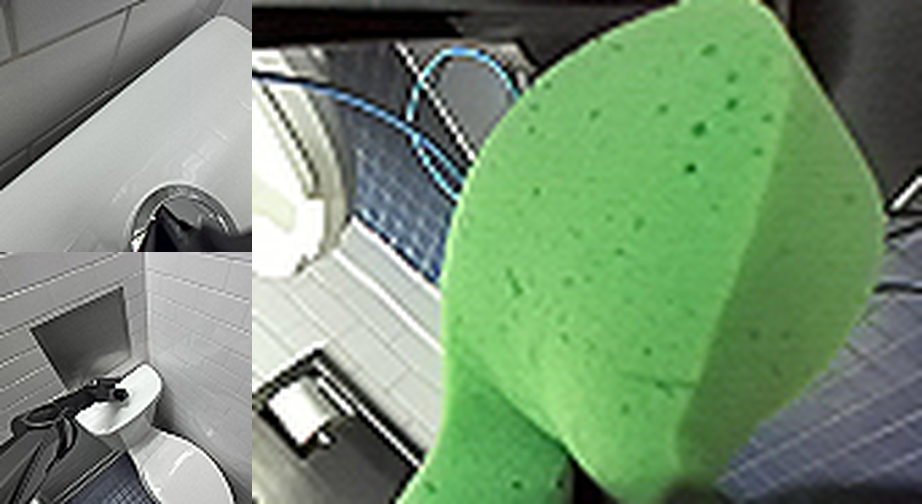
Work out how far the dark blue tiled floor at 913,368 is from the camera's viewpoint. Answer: It's about 719 mm away.
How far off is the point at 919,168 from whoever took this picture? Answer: Roughly 360 mm from the viewpoint.
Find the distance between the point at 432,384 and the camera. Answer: Somewhere near 1011 mm.
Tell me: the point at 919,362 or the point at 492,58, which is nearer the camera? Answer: The point at 492,58 is in front.
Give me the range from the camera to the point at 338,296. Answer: Maybe 1038 mm.
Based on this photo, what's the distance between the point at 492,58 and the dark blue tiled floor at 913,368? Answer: The distance is about 693 mm.
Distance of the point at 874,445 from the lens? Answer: 801 mm.
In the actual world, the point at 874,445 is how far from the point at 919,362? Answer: My estimate is 176 mm.
